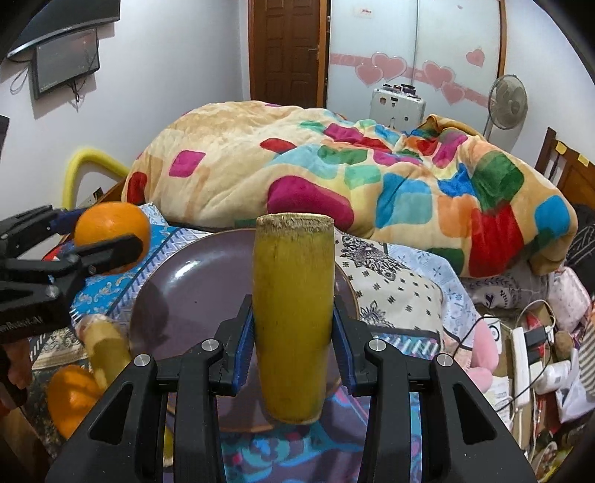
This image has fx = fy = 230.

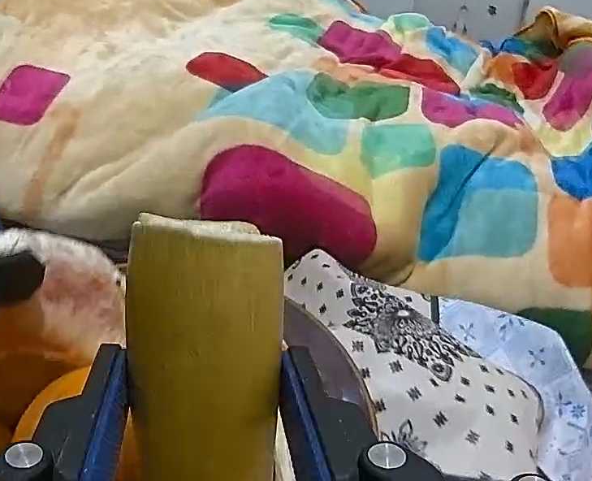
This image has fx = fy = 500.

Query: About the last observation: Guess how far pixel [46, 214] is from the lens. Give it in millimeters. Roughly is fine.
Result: 440
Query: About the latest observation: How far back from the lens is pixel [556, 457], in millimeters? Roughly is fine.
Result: 353
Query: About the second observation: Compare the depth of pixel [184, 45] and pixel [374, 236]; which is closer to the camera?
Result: pixel [374, 236]
